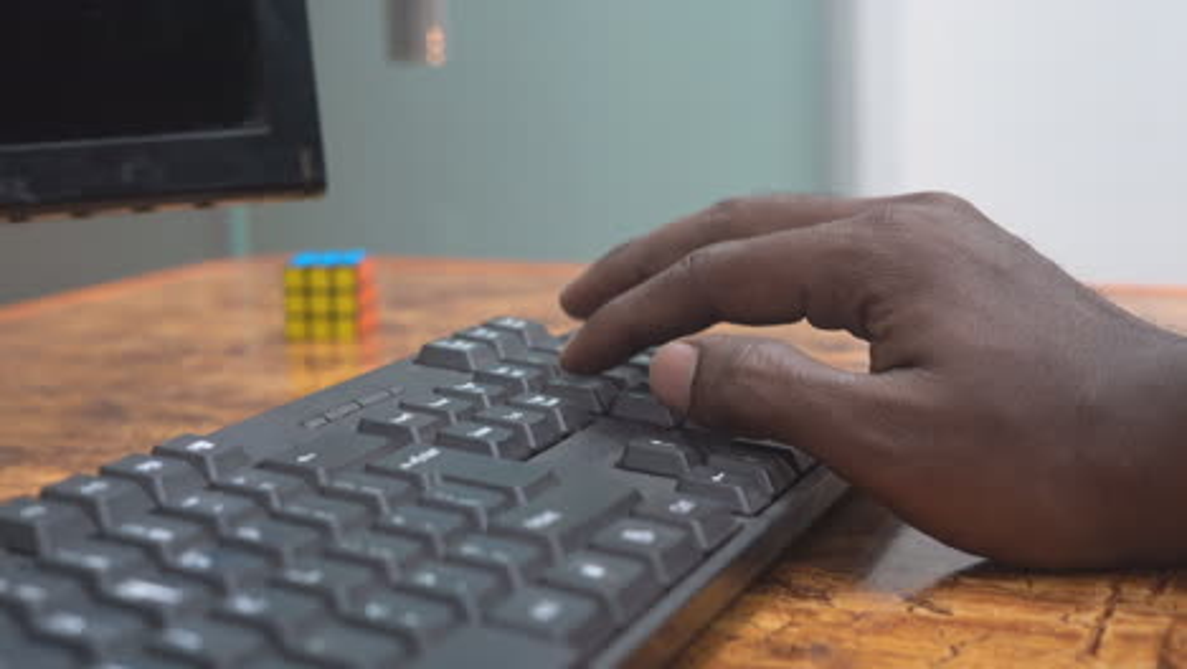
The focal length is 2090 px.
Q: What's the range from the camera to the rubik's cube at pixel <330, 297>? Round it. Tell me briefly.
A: Roughly 1.4 meters.
